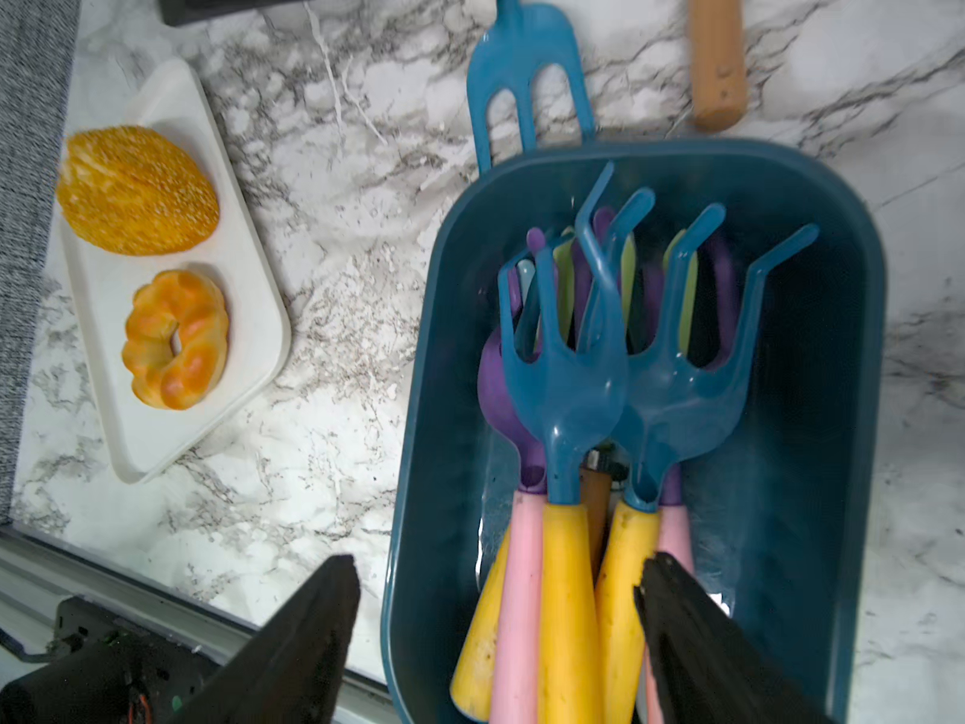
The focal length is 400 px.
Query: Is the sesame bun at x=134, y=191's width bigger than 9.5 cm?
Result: Yes.
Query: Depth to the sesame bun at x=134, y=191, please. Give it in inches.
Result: About 12.5 in.
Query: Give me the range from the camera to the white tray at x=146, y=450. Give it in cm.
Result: About 35.5 cm.
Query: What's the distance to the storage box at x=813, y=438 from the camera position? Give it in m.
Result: About 0.151 m.
